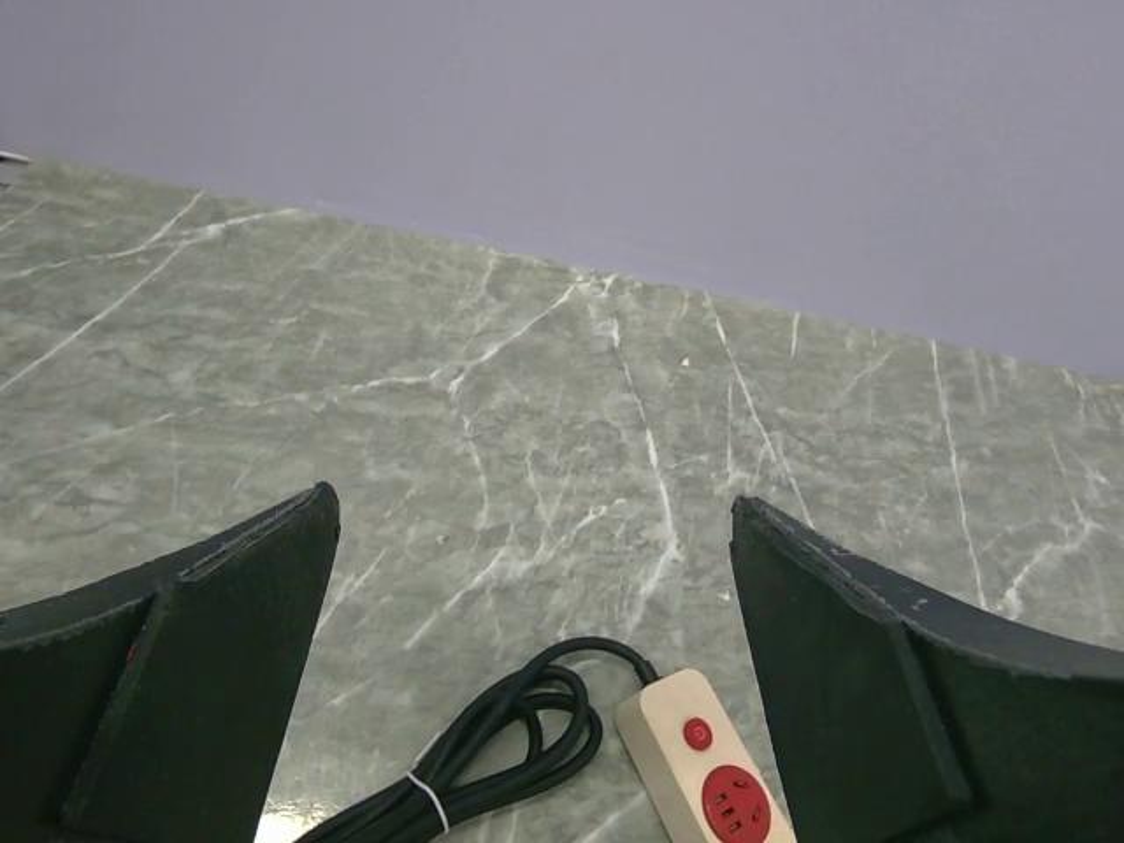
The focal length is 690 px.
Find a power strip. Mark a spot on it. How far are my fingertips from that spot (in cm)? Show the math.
Where the fingertips would meet: pixel (532, 508), depth ≈ 14.9 cm
Power strip: pixel (708, 791), depth ≈ 32.2 cm
Forward = object depth − fingertip depth = 32.2 − 14.9 = 17.3 cm
Right of the fingertips ≈ 7.6 cm
Down from the fingertips ≈ 15.5 cm
Distance = √(forward² + right² + down²) = √(17.3² + 7.6² + 15.5²) = 24.4 cm
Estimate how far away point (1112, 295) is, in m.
0.631
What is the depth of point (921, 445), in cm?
56.7
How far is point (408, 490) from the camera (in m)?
0.415
